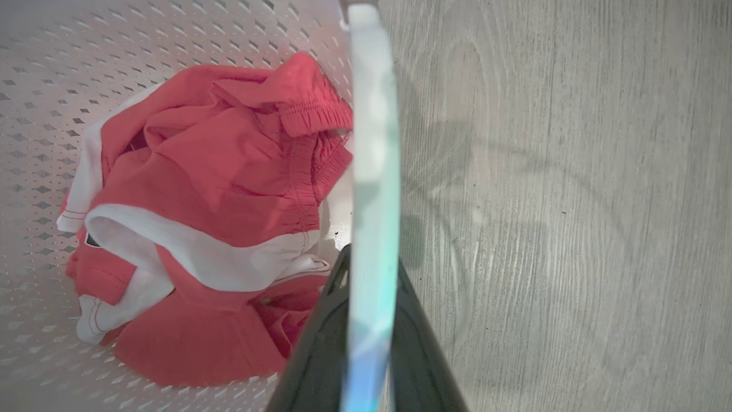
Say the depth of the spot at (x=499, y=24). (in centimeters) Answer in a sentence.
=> The estimated depth of the spot at (x=499, y=24) from the camera is 22.1 centimetres.
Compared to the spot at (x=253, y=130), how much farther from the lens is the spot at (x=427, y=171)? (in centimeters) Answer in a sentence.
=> The range offset of the spot at (x=427, y=171) beyond the spot at (x=253, y=130) is 6.3 centimetres.
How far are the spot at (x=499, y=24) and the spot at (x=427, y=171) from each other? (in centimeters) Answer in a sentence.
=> Measured in 3D, the distance from the spot at (x=499, y=24) to the spot at (x=427, y=171) is 13.0 centimetres.
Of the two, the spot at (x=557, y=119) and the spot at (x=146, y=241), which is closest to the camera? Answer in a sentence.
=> Between the spot at (x=557, y=119) and the spot at (x=146, y=241), the one closer to the camera is the spot at (x=146, y=241).
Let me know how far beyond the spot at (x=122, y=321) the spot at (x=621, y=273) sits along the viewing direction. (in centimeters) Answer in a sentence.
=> With the spot at (x=122, y=321) set to zero depth, the spot at (x=621, y=273) sits at 3.3 centimetres.
